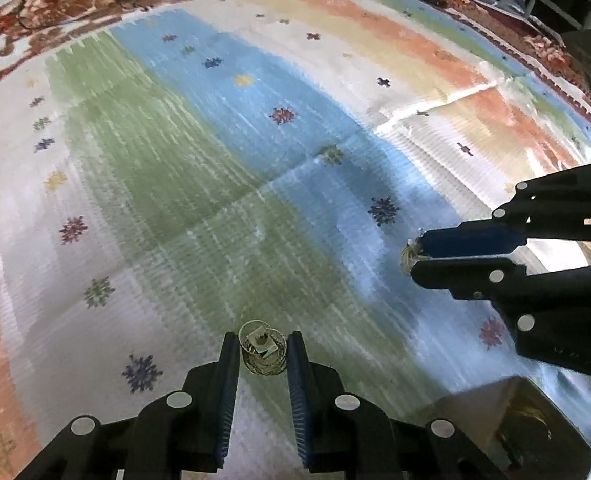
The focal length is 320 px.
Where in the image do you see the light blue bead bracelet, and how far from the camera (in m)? I can't answer that: there isn't a light blue bead bracelet in the photo.
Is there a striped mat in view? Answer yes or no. yes
